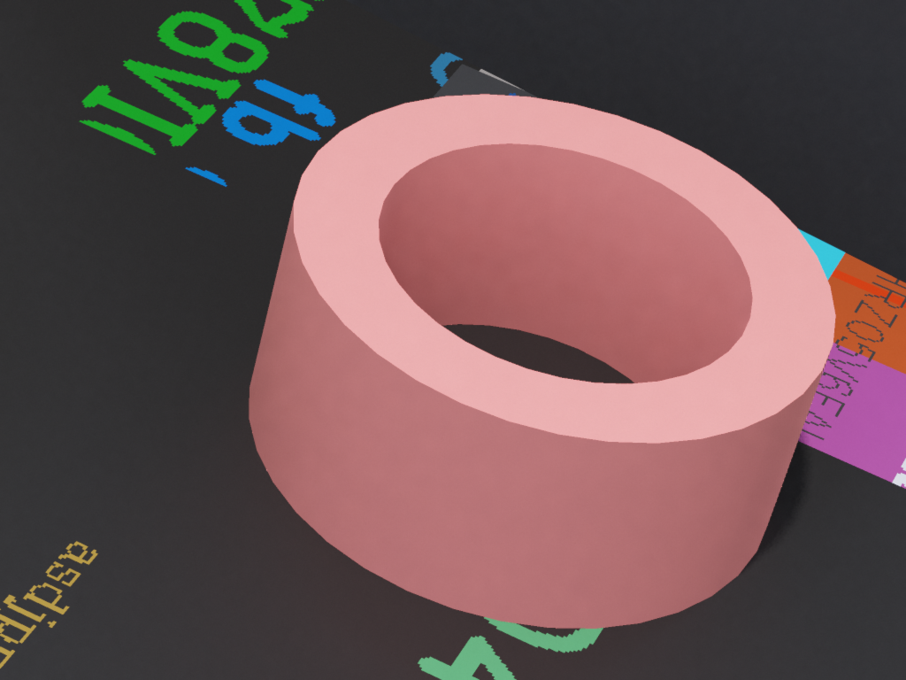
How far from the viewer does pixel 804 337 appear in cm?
71.8

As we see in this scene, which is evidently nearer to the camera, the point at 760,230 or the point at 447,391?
the point at 447,391

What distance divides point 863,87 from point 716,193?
0.072 metres

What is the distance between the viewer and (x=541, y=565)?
0.698 meters

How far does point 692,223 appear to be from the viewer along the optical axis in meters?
0.748

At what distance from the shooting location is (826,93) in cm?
81.3

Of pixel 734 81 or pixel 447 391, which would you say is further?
pixel 734 81

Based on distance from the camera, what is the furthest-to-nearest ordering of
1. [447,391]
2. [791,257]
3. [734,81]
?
1. [734,81]
2. [791,257]
3. [447,391]

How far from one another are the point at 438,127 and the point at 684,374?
7.3cm

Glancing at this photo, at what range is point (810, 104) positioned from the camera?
816 millimetres

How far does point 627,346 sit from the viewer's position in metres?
0.772

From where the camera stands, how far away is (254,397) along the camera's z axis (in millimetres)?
734

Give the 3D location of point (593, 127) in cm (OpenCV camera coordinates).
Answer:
(2.9, -4.4, 76.0)

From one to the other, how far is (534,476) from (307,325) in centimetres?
5.5

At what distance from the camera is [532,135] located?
753 millimetres

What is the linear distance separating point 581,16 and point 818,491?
13.8 cm

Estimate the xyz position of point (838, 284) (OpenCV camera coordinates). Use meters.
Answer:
(0.086, -0.012, 0.820)

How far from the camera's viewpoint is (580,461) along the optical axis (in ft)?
2.238

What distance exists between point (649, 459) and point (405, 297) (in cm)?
5.7

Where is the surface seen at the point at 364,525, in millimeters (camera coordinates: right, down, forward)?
(-17, 36, 705)

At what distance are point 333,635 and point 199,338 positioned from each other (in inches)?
3.48

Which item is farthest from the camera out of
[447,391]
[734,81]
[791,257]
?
[734,81]
